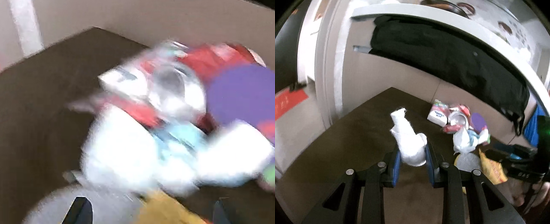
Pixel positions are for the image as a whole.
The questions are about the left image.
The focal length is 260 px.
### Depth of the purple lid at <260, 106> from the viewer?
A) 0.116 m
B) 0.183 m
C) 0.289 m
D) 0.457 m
B)

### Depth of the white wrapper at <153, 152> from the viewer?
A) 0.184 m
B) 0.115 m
A)

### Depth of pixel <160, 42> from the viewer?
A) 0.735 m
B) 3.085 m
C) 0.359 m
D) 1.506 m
C)

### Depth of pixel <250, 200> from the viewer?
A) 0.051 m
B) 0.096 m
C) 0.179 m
C)

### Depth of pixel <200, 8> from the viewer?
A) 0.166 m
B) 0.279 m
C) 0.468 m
B)

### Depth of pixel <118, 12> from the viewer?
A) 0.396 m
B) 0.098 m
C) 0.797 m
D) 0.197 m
A)

